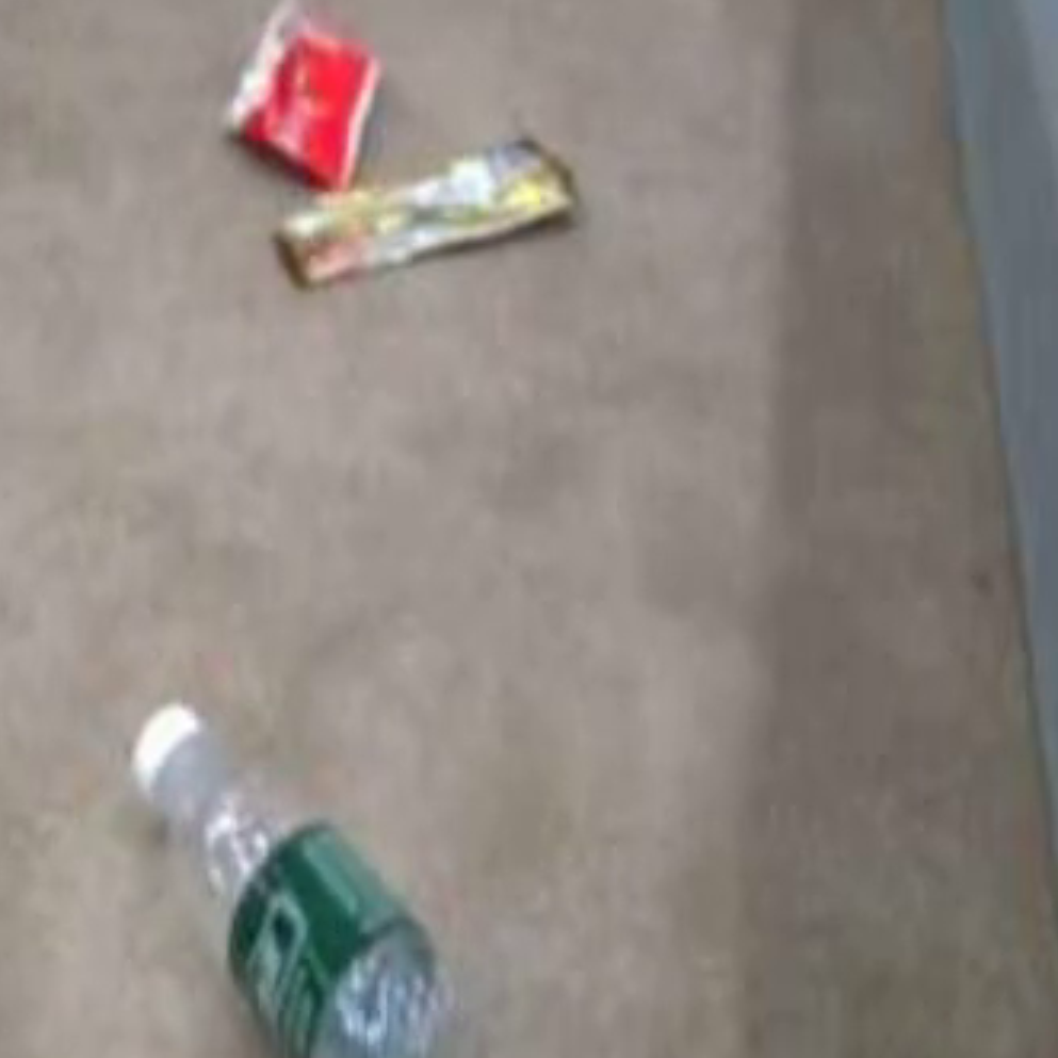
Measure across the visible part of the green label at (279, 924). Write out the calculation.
Real size: about 5.0 cm
Edges: (240, 898), (349, 971)
Size in pixels = sqrt((349 - 240)^2 + (971 - 898)^2) = 131 px
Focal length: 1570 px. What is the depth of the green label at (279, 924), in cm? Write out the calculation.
Distance from the camera = focal length * real size / size in pixels = 1570 * 5.0 / 131 = 59.9 cm
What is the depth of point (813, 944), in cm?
68.1
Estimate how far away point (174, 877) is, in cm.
67.7
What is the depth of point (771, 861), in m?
0.710
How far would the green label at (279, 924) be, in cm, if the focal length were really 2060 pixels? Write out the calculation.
Distance from the camera = focal length * real size / size in pixels = 2060 * 5.0 / 131 = 78.6 cm
